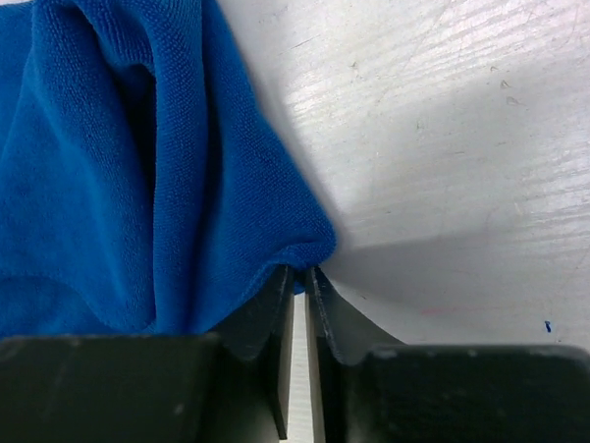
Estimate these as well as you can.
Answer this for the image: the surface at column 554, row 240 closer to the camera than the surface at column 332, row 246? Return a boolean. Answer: true
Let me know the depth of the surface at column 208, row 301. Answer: ~16.1 cm
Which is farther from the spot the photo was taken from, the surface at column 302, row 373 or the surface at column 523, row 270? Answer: the surface at column 302, row 373
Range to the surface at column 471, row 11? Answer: ~10.5 cm
